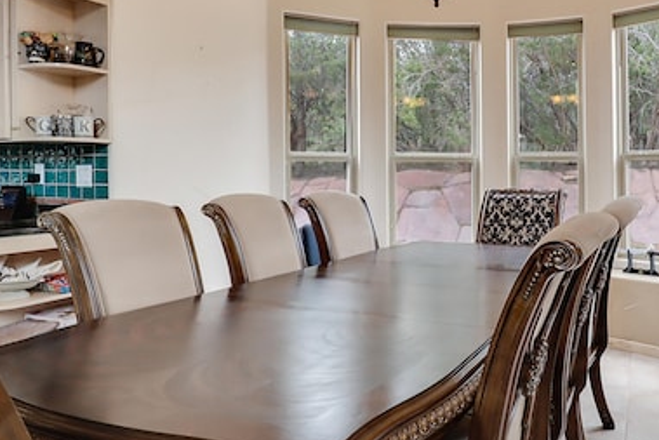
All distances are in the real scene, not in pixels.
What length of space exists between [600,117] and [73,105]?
10.6 feet

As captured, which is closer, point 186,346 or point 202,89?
point 186,346

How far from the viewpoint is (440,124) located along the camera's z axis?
14.2 feet

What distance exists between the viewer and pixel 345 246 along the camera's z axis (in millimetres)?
2893

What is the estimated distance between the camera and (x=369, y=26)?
14.1 feet

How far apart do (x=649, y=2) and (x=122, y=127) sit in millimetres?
3301

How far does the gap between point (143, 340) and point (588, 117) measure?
3.43 m

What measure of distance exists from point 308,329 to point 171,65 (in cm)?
237

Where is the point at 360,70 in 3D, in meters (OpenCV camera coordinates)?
(0.24, -1.12, 4.32)

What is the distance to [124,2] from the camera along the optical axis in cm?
310

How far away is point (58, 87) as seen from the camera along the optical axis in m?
3.23

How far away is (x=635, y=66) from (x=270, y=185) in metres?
2.65

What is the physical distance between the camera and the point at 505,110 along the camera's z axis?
4.15m

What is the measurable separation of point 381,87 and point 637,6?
1859mm

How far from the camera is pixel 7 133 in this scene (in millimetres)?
3102

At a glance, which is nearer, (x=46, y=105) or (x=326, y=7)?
(x=46, y=105)

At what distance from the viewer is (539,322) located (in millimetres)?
1176

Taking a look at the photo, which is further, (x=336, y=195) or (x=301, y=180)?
(x=301, y=180)

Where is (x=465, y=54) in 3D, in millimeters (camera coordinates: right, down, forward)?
(1030, -1256, 4270)

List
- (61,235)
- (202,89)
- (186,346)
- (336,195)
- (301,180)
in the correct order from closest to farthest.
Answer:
1. (186,346)
2. (61,235)
3. (336,195)
4. (202,89)
5. (301,180)

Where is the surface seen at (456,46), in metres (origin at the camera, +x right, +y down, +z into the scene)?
(0.96, -1.32, 4.28)

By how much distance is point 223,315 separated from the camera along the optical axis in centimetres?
169

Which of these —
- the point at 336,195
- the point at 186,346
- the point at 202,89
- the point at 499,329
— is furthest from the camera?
the point at 202,89
